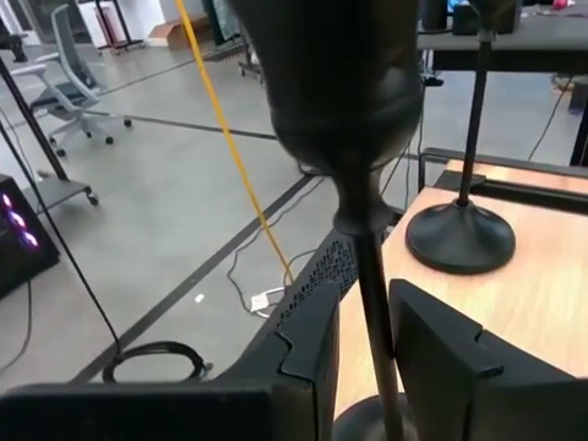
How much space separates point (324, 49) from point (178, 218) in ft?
7.566

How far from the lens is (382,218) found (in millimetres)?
77

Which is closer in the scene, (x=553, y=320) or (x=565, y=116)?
(x=553, y=320)

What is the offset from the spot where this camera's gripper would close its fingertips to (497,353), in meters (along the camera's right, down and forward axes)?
(0.015, 0.002, -0.046)

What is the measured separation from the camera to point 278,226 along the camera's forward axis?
80.12 inches

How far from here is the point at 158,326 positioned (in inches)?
63.52

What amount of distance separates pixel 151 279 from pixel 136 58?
4810 mm

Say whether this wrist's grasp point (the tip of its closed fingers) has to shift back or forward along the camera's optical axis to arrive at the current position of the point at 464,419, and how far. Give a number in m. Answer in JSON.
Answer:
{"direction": "back", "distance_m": 0.049}

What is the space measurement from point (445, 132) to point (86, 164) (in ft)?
8.674

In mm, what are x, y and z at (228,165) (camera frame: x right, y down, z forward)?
(-440, -370, 2742)

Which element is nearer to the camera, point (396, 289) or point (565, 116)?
point (396, 289)

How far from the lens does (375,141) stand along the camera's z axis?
0.215 ft

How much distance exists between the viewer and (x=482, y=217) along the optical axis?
0.244m

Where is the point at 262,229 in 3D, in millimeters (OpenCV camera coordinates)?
(-156, 47, 2055)

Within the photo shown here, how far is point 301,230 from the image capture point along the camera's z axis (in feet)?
6.477

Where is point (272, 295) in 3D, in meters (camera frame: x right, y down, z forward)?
(-0.086, 0.310, 1.643)

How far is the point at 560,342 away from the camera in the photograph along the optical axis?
183 mm

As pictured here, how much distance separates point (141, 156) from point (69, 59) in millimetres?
972

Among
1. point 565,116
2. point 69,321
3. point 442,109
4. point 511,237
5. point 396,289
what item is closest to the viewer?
point 396,289

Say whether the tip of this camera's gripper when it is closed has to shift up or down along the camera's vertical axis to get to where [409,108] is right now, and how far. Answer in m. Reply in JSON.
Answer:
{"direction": "up", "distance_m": 0.039}

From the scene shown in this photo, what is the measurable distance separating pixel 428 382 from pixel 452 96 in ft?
11.413

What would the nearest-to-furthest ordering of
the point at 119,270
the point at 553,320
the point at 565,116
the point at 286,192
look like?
the point at 553,320 → the point at 119,270 → the point at 286,192 → the point at 565,116

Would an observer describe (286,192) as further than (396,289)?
Yes

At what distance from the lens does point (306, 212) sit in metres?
2.103

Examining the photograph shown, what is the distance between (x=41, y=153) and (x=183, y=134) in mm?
997

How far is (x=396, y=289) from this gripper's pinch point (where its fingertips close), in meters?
0.014

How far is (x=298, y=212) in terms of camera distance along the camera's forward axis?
2114 mm
